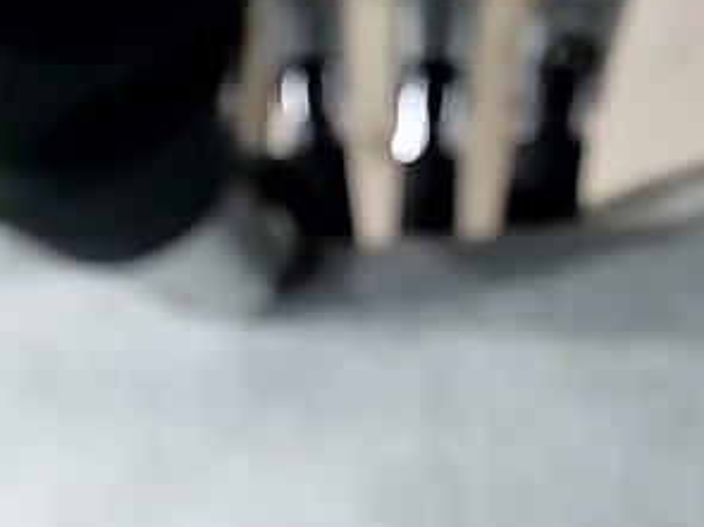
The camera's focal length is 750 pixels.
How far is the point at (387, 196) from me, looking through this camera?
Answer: 13.3 cm
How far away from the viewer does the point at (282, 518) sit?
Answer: 11.2 cm
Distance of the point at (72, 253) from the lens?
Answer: 7.7 cm
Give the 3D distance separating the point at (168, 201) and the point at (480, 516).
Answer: 6.2 cm
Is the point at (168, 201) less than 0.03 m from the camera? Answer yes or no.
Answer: no
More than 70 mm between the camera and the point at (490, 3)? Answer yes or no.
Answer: yes
